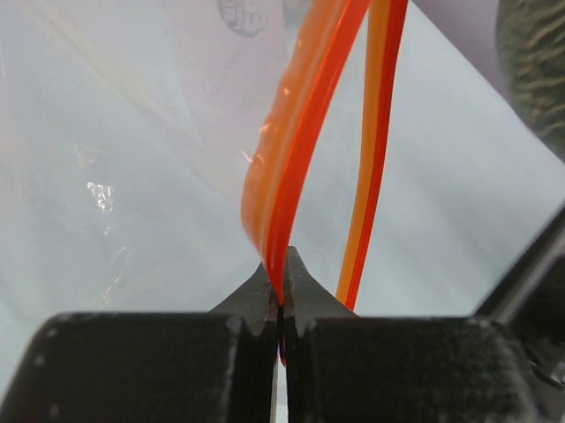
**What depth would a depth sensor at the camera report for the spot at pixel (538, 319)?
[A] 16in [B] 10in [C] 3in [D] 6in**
A

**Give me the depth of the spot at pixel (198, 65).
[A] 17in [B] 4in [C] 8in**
A

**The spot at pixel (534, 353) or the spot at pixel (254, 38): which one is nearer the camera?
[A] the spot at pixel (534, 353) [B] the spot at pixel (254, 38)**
A

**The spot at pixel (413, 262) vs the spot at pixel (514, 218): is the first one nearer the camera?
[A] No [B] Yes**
B

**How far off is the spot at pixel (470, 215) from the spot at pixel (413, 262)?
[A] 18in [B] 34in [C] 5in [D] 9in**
C

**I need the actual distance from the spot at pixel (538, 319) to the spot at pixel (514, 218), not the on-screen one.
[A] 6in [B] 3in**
A

